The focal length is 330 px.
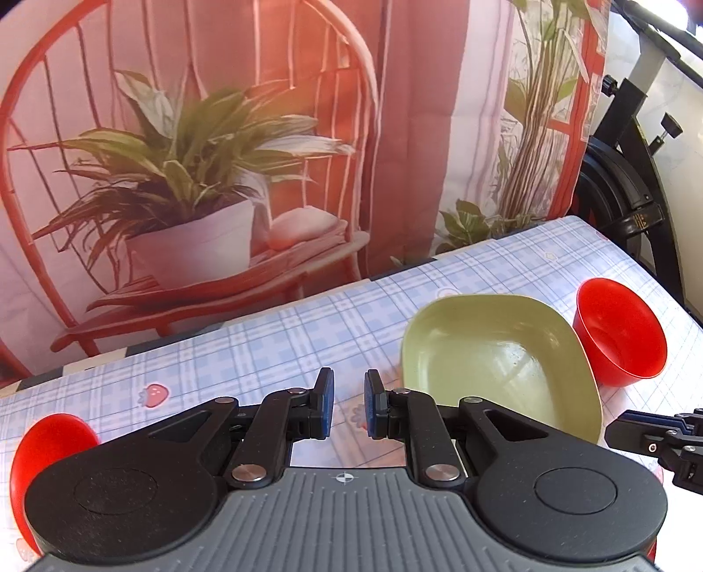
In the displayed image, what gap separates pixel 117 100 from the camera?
0.628ft

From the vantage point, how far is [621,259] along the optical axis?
355 mm

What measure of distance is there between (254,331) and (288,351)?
43 millimetres

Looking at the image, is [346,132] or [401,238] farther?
[401,238]

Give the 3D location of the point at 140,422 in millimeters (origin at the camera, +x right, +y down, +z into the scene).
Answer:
(-170, 105, 222)

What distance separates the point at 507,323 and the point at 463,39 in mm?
322

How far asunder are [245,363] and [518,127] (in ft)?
1.61

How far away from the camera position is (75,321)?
31.4 cm

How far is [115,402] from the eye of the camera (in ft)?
0.76

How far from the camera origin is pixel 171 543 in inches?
1.42

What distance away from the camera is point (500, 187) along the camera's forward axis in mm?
486

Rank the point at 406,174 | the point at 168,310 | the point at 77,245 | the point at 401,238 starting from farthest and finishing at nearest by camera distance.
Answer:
1. the point at 401,238
2. the point at 406,174
3. the point at 168,310
4. the point at 77,245

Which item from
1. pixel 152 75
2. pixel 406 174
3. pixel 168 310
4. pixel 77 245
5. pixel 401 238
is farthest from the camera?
pixel 401 238

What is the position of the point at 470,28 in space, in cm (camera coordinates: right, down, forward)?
(14.8, -31.2, 26.6)

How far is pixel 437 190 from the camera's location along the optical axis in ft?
1.45

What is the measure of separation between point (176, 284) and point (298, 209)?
0.17 m

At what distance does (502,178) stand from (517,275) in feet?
0.74

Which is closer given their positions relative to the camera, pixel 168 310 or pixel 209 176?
pixel 209 176

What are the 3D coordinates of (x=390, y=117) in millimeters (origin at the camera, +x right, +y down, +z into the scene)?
(52, -202, 330)

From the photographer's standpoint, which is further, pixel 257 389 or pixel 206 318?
pixel 206 318

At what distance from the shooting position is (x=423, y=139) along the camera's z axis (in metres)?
0.37

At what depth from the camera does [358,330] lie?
29.1 cm

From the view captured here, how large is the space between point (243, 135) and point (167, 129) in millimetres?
74
